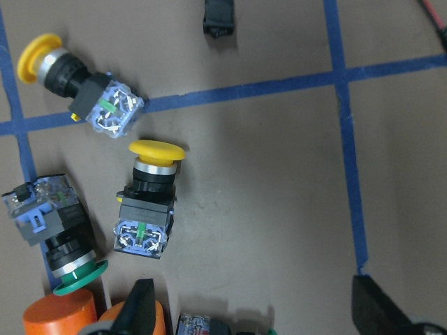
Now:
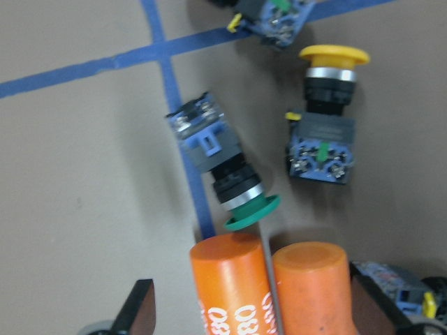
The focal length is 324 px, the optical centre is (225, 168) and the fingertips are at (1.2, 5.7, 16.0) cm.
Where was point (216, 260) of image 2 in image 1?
[44, 322]
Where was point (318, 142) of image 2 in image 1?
[137, 223]
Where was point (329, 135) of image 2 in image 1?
[144, 218]
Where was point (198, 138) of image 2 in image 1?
[28, 216]
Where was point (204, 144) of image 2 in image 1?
[34, 221]
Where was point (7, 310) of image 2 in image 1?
out of view
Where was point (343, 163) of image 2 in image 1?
[157, 240]
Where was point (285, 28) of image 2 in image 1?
[112, 127]
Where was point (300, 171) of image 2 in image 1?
[123, 245]
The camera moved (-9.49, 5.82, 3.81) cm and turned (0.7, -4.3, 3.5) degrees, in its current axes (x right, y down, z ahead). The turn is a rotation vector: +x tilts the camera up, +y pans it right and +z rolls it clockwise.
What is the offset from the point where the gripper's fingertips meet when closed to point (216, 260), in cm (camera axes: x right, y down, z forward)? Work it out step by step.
In image 1: (44, 322)
Lens distortion: small
With the camera's turn undone = (44, 322) rotated by (-0.7, 4.3, -3.5) degrees = (83, 331)
Shift in x = 83 - 216 = -133 px
Pixels from centre = 83 - 225 = -142 px
Depth = (focal length * move right - pixels from centre * move ahead) / shift = (324 * (-9.49) - (-142) * 3.81) / (-133) = (-3074.76 - (-541.02)) / (-133) = -2533.74 / (-133) = 19.1 cm
Right of the camera = (x - centre x) * depth / focal length = (216 - 225) * 19.1 / 324 = -0.5 cm
Down from the camera = (y - centre y) * depth / focal length = (260 - 168) * 19.1 / 324 = 5.4 cm
From the fingertips = (right, down, depth) - fingertips = (-0.5, 5.4, 19.1) - (1.2, 5.7, 16.0) = (-1.7, -0.3, 3.1) cm
Between the fingers? no
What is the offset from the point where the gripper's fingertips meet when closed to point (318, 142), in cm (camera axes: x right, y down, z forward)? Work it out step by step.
In image 1: (137, 223)
Lens distortion: small
With the camera's turn undone = (137, 223) rotated by (-0.7, 4.3, -3.5) degrees = (166, 231)
Shift in x = 166 - 318 = -152 px
Pixels from centre = 166 - 225 = -59 px
Depth = (focal length * move right - pixels from centre * move ahead) / shift = (324 * (-9.49) - (-59) * 3.81) / (-152) = (-3074.76 - (-224.79)) / (-152) = -2849.97 / (-152) = 18.7 cm
Right of the camera = (x - centre x) * depth / focal length = (318 - 225) * 18.7 / 324 = 5.4 cm
Down from the camera = (y - centre y) * depth / focal length = (142 - 168) * 18.7 / 324 = -1.5 cm
From the fingertips = (right, down, depth) - fingertips = (5.4, -1.5, 18.7) - (1.2, 5.7, 16.0) = (4.2, -7.2, 2.7) cm
Between the fingers? no
